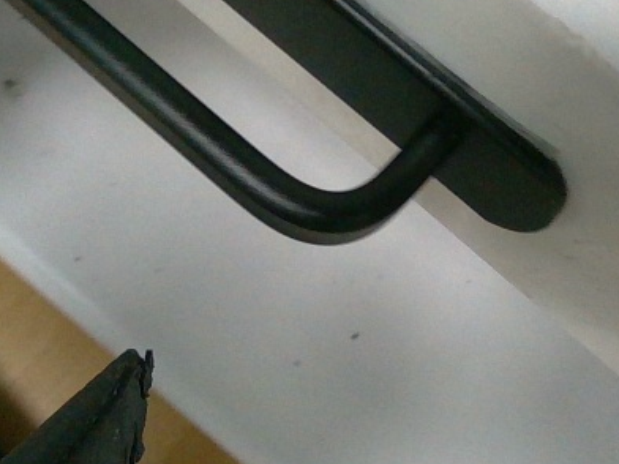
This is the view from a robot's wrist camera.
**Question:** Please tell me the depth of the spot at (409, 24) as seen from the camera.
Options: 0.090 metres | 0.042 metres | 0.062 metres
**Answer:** 0.090 metres

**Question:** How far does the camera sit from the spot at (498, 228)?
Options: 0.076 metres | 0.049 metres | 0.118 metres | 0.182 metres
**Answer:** 0.118 metres

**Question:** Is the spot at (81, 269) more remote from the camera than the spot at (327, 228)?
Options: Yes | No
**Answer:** Yes

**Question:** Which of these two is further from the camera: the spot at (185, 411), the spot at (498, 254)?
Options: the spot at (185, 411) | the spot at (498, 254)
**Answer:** the spot at (185, 411)

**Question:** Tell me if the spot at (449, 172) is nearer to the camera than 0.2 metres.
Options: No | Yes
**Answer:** Yes

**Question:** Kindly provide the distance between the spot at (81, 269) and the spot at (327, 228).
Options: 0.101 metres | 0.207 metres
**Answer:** 0.207 metres

